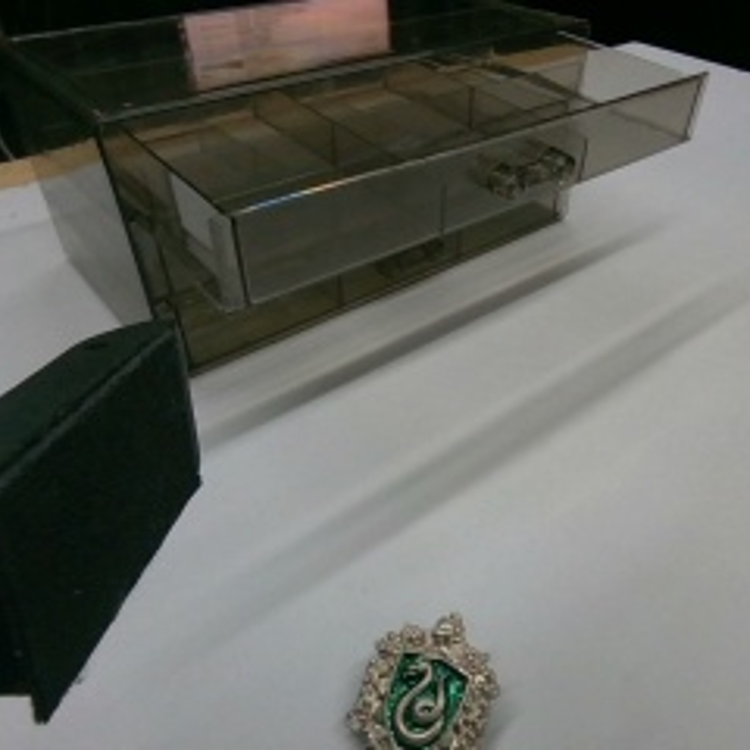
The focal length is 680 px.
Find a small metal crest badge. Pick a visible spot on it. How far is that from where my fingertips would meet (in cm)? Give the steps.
Where the fingertips would meet: at (492, 345), depth ≈ 10.8 cm
Small metal crest badge: at (426, 685), depth ≈ 17.1 cm
Forward = object depth − fingertip depth = 17.1 − 10.8 = 6.3 cm
Right of the fingertips ≈ -1.4 cm
Down from the fingertips ≈ 8.3 cm
Distance = √(forward² + right² + down²) = √(6.3² + (-1.4)² + 8.3²) = 10.5 cm
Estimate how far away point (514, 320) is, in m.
0.318
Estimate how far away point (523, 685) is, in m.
0.181
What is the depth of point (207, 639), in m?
0.190
